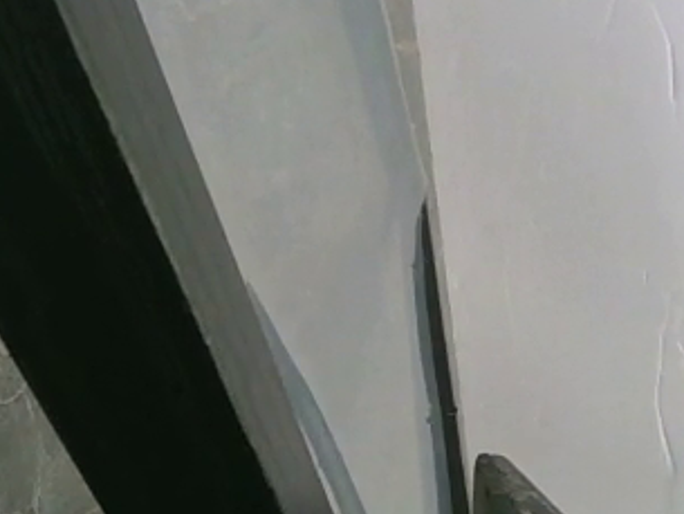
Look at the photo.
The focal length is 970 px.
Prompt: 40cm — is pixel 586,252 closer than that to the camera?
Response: nope

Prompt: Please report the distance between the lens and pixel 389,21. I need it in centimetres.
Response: Around 59.1cm.

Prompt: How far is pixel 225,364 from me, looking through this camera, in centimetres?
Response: It's about 8.4cm away.

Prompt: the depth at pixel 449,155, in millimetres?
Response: Pixel 449,155 sits about 700mm away.

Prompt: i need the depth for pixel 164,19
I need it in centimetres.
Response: It's roughly 28.6cm from the lens.

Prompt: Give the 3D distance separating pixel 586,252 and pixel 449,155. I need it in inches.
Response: Around 4.7in, point to point.

